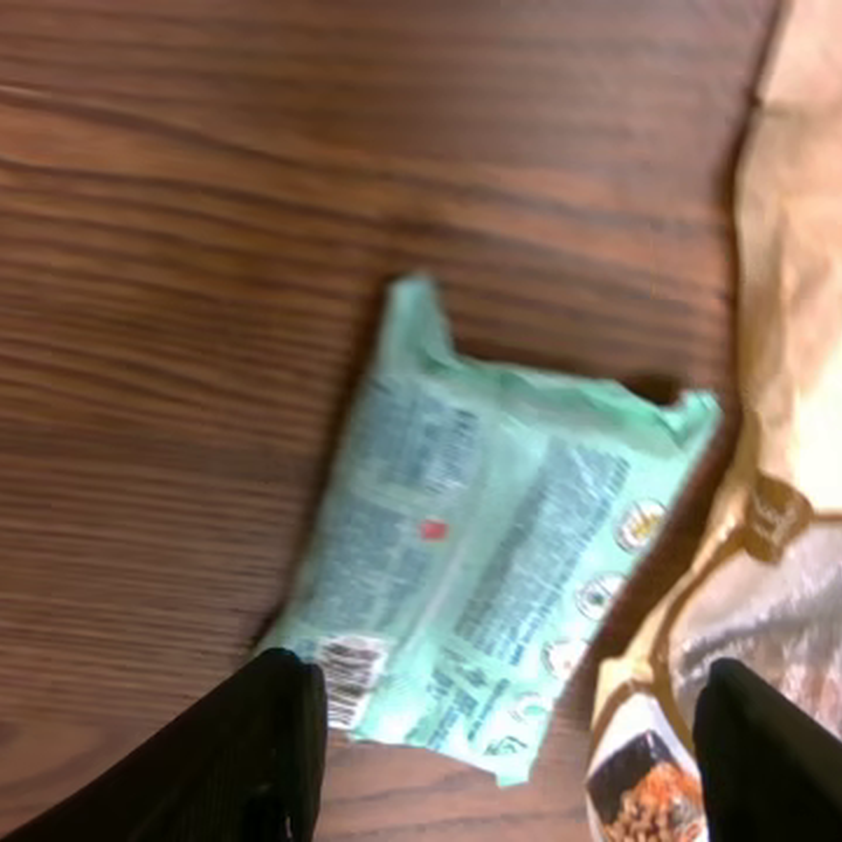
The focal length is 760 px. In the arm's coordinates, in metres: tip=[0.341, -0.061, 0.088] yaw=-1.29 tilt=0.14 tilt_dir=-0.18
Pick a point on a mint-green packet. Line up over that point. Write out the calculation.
Mint-green packet: pixel (513, 468)
Going straight down, the gripper lands at: (479, 477)
Error right in the image ≈ 0.007 m
Error up in the image ≈ 0.002 m
Image right, in the arm's axes = (cos(yaw), sin(yaw)) = (cos(-1.29), sin(-1.29)) = (0.277, -0.961)
Image up, in the arm's axes = (-sin(yaw), cos(yaw)) = (0.961, 0.277)
Move = error right × image right + error up × image up = 0.007 × (0.277, -0.961) + 0.002 × (0.961, 0.277) = (0.004, -0.006) m
Target = tip + move = (0.341, -0.061) + (0.004, -0.006) = (0.345, -0.067) m
Distance to move = √(0.004² + (-0.006)²) = 0.007 m
Lined up before moving (within 0.02 m)? 0.007 < 0.02, so yes
